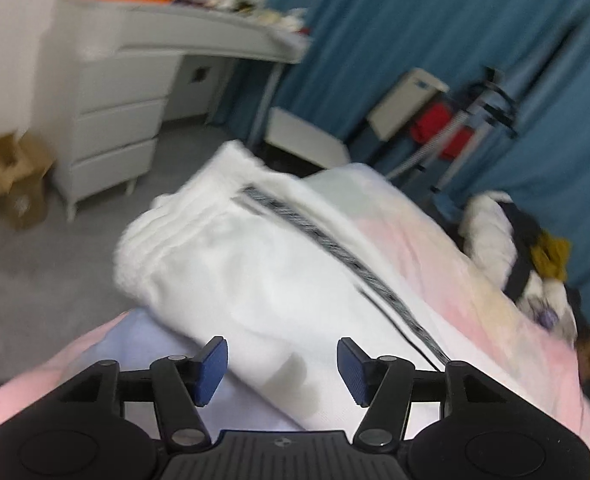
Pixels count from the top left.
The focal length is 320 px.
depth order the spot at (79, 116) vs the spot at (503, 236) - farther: spot at (503, 236)
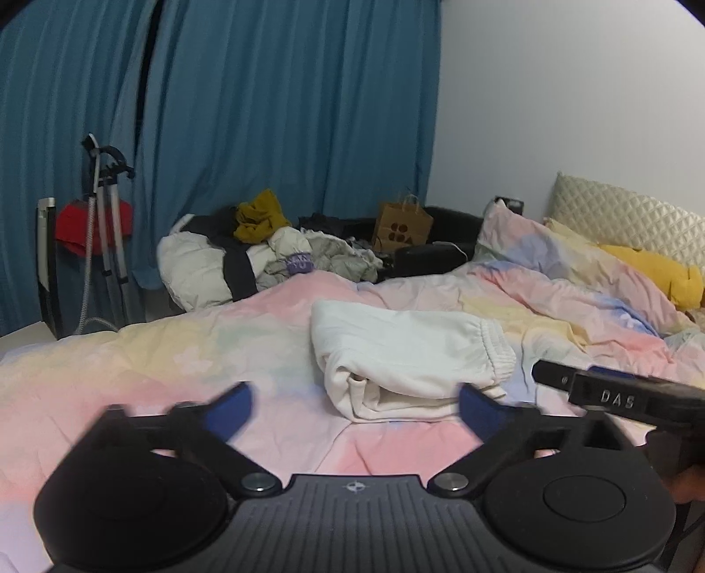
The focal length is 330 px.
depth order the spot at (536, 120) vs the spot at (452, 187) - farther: spot at (452, 187)
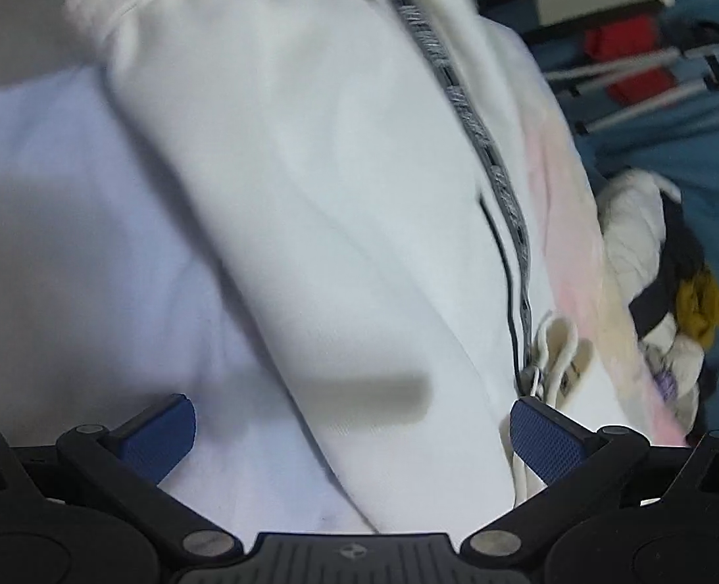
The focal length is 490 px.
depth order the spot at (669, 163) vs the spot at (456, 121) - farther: spot at (669, 163)
